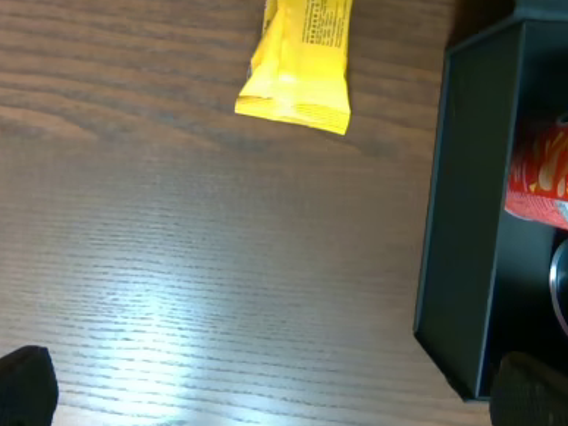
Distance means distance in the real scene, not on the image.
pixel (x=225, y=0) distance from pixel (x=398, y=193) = 6.1 inches
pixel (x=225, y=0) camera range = 10.9 inches
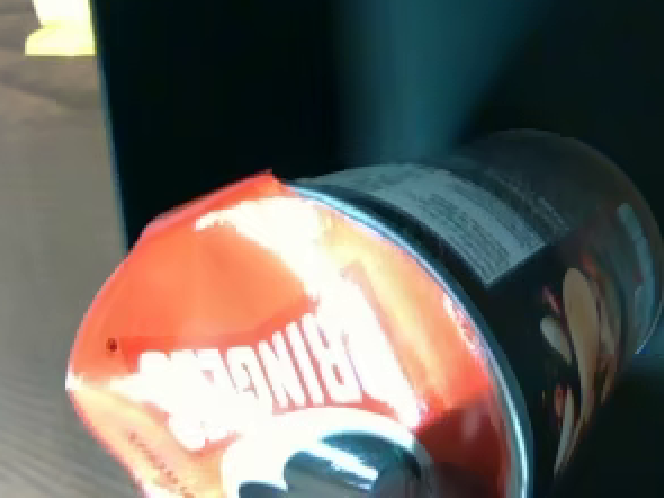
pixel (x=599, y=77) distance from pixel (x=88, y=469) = 11.1 inches
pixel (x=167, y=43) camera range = 6.3 inches
